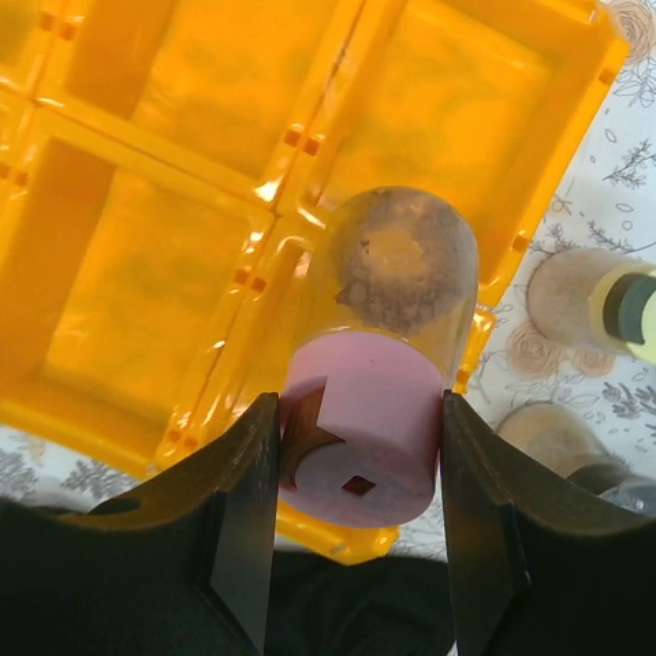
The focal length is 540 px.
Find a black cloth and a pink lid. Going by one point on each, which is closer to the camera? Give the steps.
Black cloth: at (386, 607), depth ≈ 34.9 cm
Pink lid: at (371, 479), depth ≈ 13.4 cm
Compare the depths: 13.4 < 34.9
Closer: pink lid
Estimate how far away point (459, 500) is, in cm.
11.2
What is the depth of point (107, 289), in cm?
33.0
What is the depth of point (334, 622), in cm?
33.8
